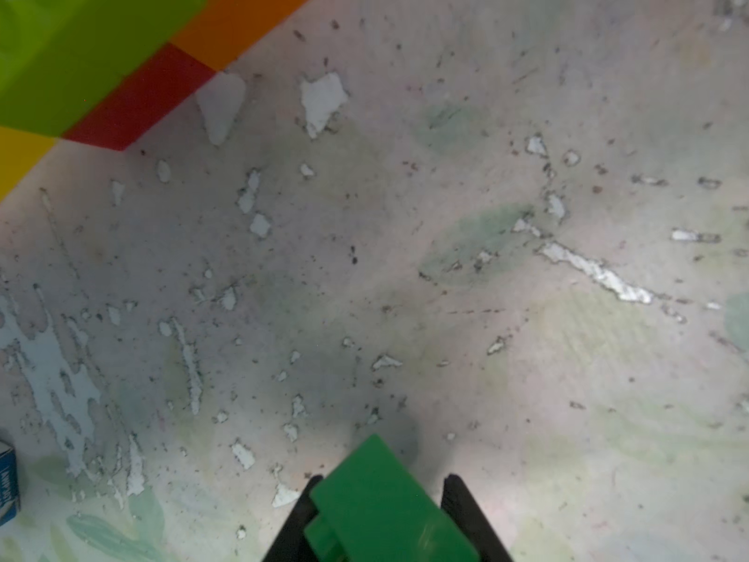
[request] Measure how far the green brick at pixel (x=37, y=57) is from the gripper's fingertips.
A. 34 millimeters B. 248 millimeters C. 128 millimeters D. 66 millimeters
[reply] C
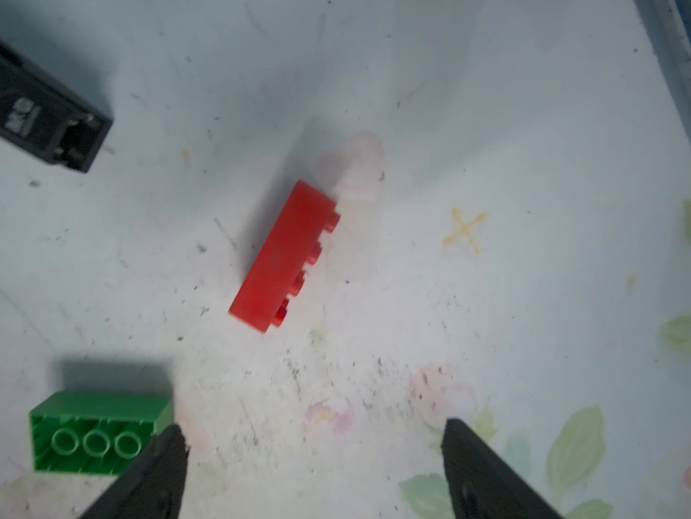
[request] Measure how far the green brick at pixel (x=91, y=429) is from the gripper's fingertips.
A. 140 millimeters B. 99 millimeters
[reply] A
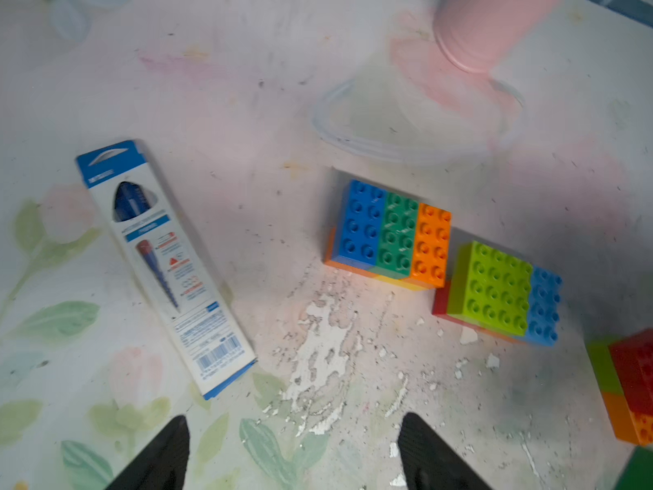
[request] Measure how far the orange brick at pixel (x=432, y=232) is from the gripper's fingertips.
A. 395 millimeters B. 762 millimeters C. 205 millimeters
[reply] C
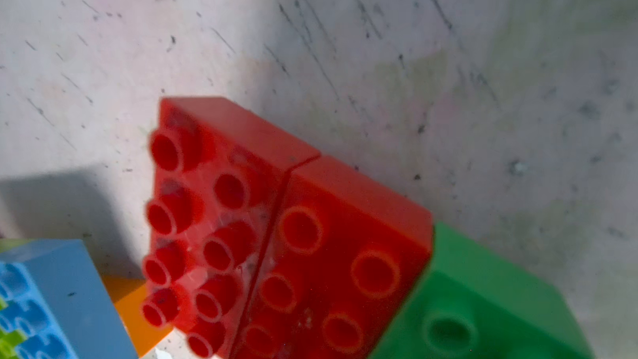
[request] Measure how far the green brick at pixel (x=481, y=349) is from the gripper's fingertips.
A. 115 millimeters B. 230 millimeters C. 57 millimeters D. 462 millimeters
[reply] C
